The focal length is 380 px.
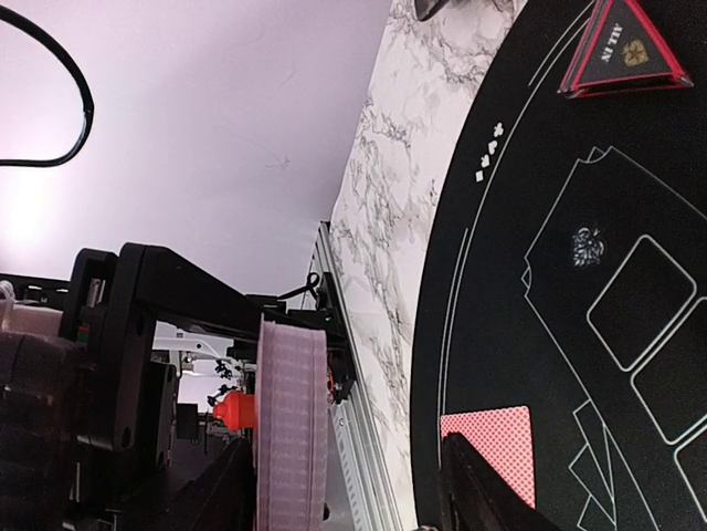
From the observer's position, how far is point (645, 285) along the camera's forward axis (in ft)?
0.372

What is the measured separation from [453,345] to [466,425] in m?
0.054

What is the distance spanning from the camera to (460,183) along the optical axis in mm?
251

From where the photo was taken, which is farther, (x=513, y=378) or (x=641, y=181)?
(x=513, y=378)

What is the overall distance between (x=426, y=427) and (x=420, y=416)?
13 mm

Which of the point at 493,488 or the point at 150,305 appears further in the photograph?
the point at 150,305

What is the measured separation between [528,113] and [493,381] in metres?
0.151

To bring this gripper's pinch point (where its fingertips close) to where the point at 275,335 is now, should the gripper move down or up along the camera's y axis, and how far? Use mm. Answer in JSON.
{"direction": "up", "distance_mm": 34}

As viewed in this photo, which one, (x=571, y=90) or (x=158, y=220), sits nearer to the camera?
(x=571, y=90)

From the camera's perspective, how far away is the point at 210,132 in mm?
534

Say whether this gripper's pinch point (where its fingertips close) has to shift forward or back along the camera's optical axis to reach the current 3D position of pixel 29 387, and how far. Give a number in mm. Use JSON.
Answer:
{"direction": "back", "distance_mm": 58}

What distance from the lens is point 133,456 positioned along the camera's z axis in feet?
0.387

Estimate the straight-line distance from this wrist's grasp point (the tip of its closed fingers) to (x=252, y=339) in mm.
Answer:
60

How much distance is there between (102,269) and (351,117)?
497 millimetres

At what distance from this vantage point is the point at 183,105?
498mm

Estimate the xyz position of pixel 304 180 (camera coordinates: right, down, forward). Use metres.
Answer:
(-0.066, -0.134, 0.615)

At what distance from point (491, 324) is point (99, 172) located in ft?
2.040

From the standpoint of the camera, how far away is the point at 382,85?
420 millimetres

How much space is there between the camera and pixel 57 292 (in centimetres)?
33.5

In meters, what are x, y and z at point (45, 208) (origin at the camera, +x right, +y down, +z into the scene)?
(-0.556, -0.100, 0.554)

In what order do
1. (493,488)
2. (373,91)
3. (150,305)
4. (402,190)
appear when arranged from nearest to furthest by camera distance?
(493,488) < (150,305) < (402,190) < (373,91)

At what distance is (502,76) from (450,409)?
21.8 cm

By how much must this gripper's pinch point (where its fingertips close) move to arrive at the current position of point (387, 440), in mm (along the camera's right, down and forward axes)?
(39, 114, 235)

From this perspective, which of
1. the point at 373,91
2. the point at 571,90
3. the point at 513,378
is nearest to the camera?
the point at 571,90

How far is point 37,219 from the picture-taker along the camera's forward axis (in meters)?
0.563

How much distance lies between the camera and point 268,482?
8.1 centimetres

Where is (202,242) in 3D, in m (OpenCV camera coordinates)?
(-0.258, -0.036, 0.660)
